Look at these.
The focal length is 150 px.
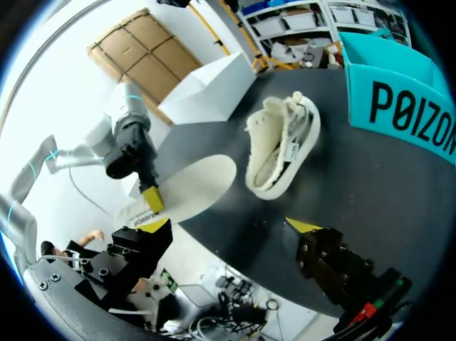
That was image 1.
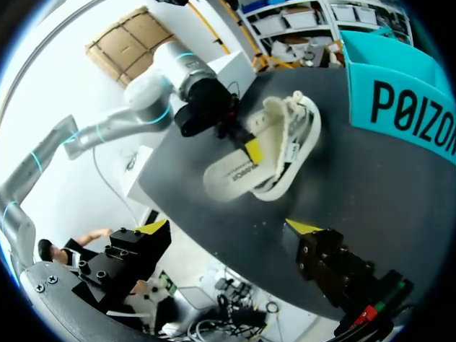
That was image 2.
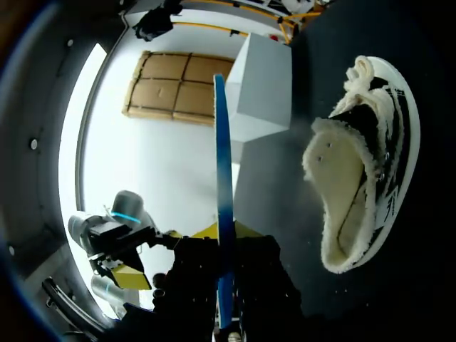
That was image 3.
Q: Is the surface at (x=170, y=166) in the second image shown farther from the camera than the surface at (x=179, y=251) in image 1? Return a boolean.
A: False
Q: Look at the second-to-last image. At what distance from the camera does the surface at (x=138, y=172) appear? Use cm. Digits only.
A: 109.7
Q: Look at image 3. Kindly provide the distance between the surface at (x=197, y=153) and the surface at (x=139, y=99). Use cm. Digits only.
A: 87.9
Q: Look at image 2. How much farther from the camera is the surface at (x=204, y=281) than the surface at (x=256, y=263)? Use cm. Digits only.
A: 64.5
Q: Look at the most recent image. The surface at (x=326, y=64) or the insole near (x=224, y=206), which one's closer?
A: insole near (x=224, y=206)
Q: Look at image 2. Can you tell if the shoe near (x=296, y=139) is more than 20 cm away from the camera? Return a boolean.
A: True
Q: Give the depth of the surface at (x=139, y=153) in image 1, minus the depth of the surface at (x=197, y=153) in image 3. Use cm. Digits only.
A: -128.0
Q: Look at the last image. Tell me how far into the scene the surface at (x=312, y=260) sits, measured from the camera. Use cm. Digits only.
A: 19.2
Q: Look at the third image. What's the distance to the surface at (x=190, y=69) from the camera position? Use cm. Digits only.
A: 129.5
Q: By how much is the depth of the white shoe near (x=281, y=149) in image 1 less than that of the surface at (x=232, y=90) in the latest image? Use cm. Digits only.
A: 43.1
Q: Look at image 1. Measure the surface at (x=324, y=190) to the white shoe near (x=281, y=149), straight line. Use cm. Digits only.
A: 11.2
